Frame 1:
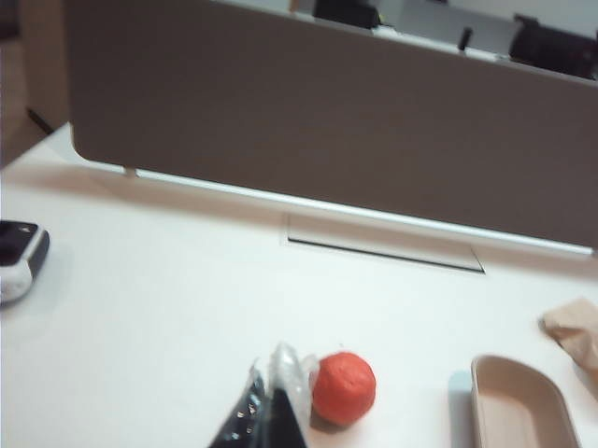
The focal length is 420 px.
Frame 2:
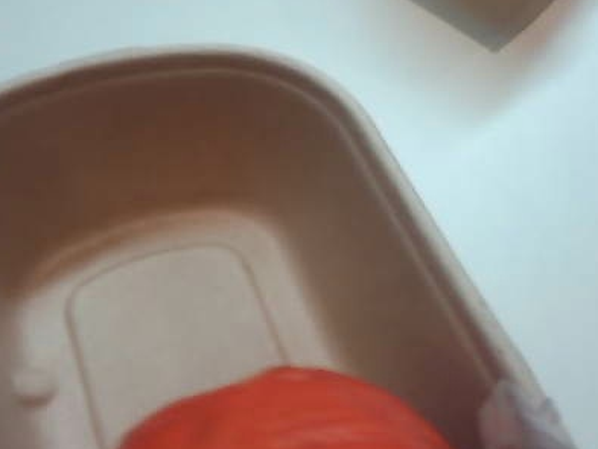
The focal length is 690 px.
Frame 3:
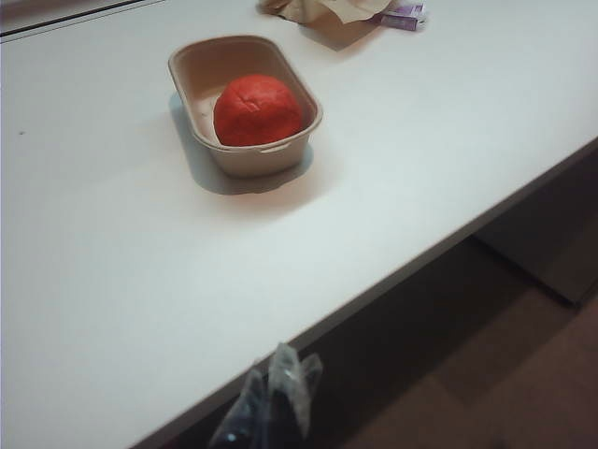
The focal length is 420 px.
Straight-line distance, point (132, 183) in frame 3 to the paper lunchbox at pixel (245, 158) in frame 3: 11.0 cm.
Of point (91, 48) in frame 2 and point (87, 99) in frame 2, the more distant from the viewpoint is point (91, 48) in frame 2.
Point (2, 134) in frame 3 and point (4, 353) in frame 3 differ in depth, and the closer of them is point (4, 353) in frame 3.
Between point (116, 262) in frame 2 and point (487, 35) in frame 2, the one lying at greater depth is point (487, 35) in frame 2.
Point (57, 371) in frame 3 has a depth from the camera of 26.6 cm.
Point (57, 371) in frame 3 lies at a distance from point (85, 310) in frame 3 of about 4.3 cm.
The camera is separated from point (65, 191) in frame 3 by 36.8 cm.
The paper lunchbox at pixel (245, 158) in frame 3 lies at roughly 34.3 cm from the camera.
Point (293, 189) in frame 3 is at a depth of 37.1 cm.
